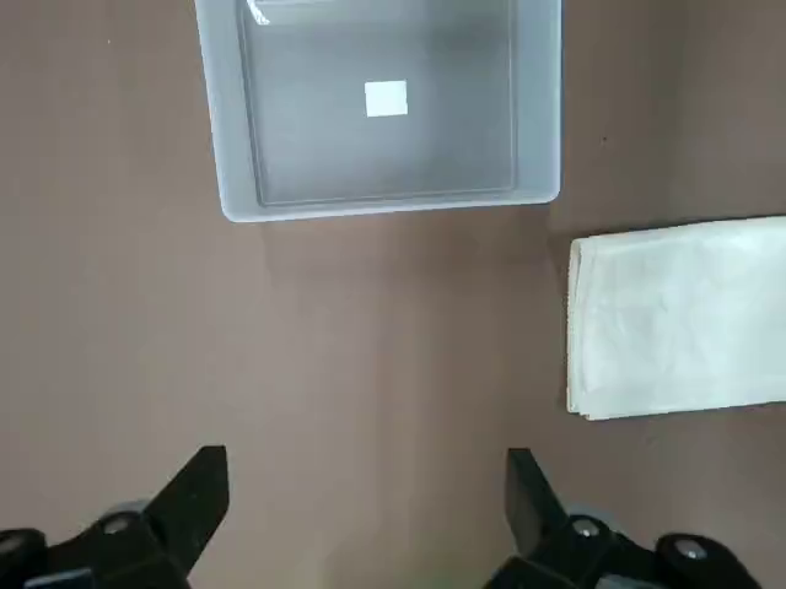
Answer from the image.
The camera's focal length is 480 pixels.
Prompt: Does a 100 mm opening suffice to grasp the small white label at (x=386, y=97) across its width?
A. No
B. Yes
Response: B

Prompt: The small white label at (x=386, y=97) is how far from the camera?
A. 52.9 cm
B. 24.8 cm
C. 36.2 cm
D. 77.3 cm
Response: A

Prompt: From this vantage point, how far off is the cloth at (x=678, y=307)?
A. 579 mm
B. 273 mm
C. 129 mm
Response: A

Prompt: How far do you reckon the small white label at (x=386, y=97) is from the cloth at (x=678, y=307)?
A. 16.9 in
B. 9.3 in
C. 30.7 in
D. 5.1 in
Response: A

